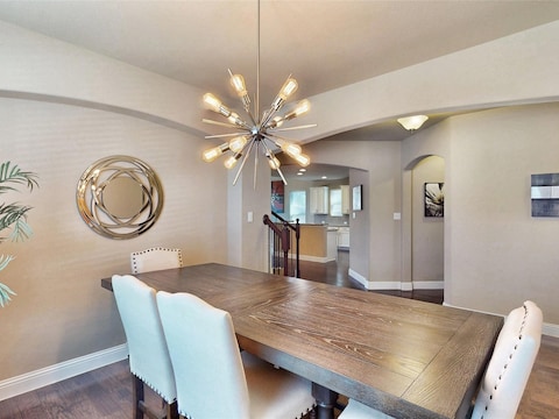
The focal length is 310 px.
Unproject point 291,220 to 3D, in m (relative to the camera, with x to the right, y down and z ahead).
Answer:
(0.39, 0.37, 10.19)

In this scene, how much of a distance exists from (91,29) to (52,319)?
2223mm

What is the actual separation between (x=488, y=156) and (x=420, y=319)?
2954mm

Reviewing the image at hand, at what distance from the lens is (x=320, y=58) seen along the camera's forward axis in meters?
2.52

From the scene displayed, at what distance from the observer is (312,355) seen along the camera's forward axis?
114 cm

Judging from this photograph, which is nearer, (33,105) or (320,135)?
(33,105)

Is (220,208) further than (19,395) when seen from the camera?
Yes

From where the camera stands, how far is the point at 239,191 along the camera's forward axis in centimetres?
367

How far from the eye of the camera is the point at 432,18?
6.56ft

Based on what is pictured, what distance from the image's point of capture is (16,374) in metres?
2.22

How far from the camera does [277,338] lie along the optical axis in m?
1.30

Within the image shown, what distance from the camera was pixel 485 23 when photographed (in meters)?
2.08

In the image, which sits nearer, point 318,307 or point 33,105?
point 318,307

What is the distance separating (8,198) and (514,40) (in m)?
3.80

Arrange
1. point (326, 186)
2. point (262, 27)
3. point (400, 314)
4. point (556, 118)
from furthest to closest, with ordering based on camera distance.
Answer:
point (326, 186) > point (556, 118) > point (262, 27) > point (400, 314)

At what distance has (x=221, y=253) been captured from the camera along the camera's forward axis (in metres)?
3.73

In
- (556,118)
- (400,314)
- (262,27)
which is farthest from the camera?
(556,118)

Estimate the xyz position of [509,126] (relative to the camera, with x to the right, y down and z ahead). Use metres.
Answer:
(2.56, -0.93, 3.50)

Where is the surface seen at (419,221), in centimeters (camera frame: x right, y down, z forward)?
(231, 20, 514)

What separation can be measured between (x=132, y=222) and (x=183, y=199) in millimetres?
611

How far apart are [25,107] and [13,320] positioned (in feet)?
5.24

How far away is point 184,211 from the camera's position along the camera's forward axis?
10.9 feet

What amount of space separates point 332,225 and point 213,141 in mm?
6628
